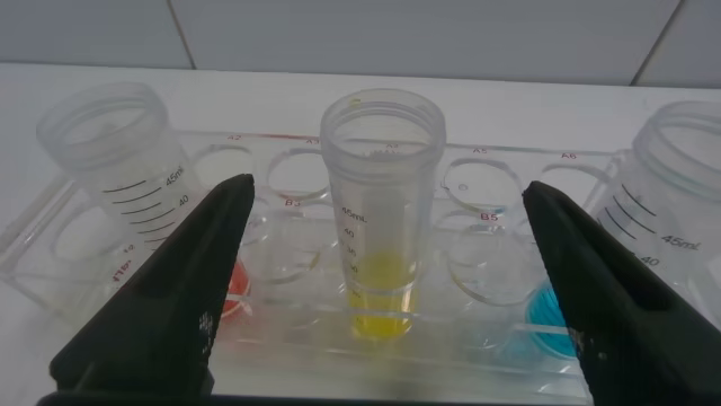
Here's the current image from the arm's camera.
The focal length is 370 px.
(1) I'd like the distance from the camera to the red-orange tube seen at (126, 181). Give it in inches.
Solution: about 3.8 inches
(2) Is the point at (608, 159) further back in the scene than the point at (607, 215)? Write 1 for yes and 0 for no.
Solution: 1
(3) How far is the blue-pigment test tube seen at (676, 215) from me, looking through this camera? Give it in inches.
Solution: about 3.2 inches
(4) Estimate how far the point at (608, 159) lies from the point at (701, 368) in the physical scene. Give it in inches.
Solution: about 9.1 inches
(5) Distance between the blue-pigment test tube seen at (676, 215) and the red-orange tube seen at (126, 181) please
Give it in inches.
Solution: about 5.3 inches
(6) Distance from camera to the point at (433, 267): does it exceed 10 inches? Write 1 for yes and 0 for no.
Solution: 0
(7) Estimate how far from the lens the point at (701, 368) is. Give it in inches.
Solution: about 2.5 inches
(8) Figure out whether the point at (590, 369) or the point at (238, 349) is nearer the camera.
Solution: the point at (590, 369)
